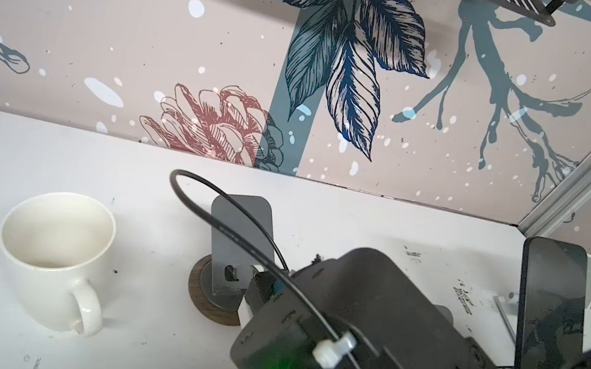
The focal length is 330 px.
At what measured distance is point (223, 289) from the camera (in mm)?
310

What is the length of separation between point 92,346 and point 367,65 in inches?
21.60

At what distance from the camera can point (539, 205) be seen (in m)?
0.825

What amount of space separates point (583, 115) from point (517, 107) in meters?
0.133

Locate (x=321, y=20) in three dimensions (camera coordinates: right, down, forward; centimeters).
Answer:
(3.3, -23.4, 54.0)

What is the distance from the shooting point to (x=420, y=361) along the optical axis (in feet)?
0.344

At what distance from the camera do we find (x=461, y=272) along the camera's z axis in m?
0.587

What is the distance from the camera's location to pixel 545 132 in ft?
2.376

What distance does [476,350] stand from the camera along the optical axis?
129 mm

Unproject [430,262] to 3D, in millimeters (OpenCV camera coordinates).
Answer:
(216, 122, 577)

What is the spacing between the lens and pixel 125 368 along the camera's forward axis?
0.263 meters

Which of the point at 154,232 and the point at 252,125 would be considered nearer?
the point at 154,232

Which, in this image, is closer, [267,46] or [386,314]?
[386,314]

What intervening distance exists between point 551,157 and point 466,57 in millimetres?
306

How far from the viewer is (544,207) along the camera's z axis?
0.818 meters

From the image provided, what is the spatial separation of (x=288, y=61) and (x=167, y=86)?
0.206m

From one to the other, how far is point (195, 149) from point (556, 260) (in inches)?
20.54

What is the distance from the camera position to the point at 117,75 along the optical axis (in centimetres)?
50.8

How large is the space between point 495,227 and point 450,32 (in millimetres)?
399

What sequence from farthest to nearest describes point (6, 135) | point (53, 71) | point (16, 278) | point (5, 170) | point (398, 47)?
point (398, 47)
point (53, 71)
point (6, 135)
point (5, 170)
point (16, 278)

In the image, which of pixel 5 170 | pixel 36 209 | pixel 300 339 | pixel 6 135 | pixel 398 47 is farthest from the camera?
pixel 398 47

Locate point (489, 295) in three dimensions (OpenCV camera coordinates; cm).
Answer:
(29.8, 16.7, 56.3)

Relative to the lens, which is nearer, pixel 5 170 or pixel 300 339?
pixel 300 339
